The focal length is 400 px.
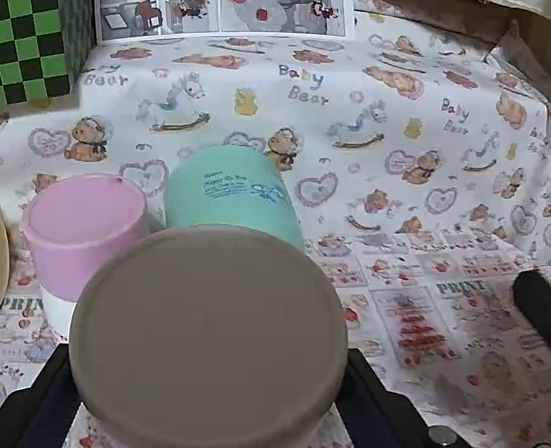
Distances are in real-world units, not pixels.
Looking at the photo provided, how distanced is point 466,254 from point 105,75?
34.4cm

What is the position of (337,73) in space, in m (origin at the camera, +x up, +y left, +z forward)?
(0.103, -0.045, 0.262)

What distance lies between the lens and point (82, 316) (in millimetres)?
103

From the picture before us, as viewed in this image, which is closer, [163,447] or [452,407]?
[163,447]

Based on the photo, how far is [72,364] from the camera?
9.2cm

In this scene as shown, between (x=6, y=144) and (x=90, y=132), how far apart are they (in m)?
0.059

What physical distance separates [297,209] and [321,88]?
0.103 meters

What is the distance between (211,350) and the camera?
0.333 ft

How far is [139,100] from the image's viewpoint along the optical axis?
0.235m

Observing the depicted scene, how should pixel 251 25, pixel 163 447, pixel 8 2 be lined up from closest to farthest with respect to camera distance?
1. pixel 163 447
2. pixel 8 2
3. pixel 251 25

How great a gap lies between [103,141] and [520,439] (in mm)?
351

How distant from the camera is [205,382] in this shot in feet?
0.309

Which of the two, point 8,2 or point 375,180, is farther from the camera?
point 375,180

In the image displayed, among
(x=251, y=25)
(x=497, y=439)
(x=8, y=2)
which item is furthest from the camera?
(x=251, y=25)

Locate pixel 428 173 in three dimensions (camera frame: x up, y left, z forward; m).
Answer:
(0.044, -0.136, 0.336)

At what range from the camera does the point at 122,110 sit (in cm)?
23.5

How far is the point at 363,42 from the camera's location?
0.345 m

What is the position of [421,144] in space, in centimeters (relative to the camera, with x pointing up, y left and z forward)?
(6.5, -12.1, 30.9)

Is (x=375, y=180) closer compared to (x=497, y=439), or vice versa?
(x=497, y=439)

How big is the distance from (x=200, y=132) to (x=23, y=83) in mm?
119

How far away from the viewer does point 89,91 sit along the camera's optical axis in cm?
22.1

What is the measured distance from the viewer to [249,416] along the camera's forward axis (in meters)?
0.088

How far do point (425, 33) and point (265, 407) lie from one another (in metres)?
0.401
